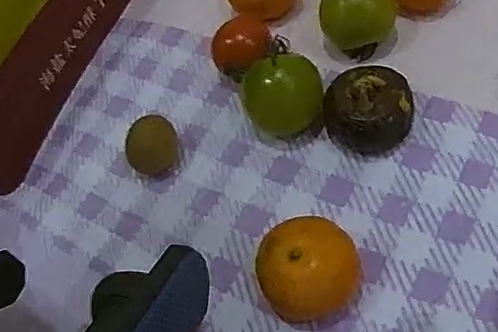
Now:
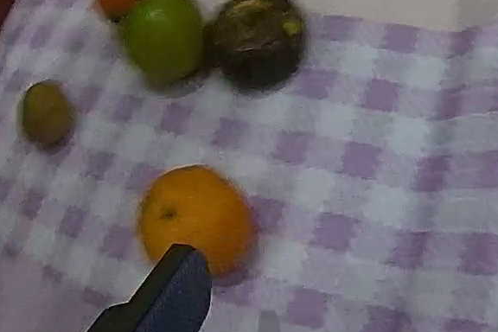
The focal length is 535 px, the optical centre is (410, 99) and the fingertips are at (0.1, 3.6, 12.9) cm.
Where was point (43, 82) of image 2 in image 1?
[152, 116]
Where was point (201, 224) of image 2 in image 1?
[324, 269]
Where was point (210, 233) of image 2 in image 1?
[330, 278]
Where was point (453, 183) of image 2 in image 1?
out of view
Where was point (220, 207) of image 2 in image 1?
[342, 256]
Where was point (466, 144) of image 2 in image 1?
out of view
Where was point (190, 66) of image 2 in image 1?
[303, 125]
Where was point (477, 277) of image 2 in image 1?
out of view
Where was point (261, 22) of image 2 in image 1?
[378, 97]
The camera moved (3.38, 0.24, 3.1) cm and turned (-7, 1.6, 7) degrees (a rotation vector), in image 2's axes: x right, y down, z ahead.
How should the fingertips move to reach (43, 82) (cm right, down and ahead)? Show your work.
Same point in image 1: (152, 116)
Lens distortion: too large to triangulate
Depth ≈ 18.6 cm
Right of the camera ≈ -15.4 cm
Down from the camera ≈ -0.7 cm
From the fingertips = (right, down, depth) - fingertips = (-15.4, -0.7, 18.6) - (0.1, 3.6, 12.9) = (-15.5, -4.3, 5.7) cm
Would closing now pinch that exact spot? no
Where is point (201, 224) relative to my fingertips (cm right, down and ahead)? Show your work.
Same point in image 1: (324, 269)
Lens distortion: too large to triangulate
Depth ≈ 14.6 cm
Right of the camera ≈ -6.2 cm
Down from the camera ≈ 3.7 cm
From the fingertips = (right, down, depth) - fingertips = (-6.2, 3.7, 14.6) - (0.1, 3.6, 12.9) = (-6.3, 0.1, 1.7) cm
Would closing now pinch that exact spot? no
